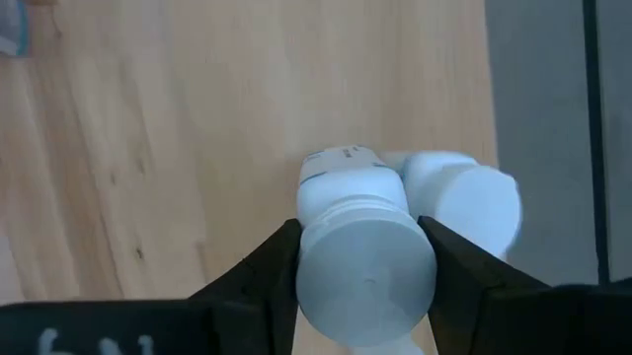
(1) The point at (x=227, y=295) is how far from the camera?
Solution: The distance from the camera to the point at (x=227, y=295) is 2.3 inches.
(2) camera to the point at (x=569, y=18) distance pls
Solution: The point at (x=569, y=18) lies at roughly 43.6 inches from the camera.
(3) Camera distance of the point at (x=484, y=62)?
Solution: In camera coordinates, the point at (x=484, y=62) has a depth of 8.4 inches.
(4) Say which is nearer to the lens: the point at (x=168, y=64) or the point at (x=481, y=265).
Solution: From the camera's viewpoint, the closer of the point at (x=168, y=64) and the point at (x=481, y=265) is the point at (x=481, y=265).
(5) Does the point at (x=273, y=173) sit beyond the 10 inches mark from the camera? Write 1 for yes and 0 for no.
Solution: 0
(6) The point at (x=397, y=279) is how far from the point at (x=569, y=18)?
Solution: The distance of the point at (x=569, y=18) from the point at (x=397, y=279) is about 57.4 inches.
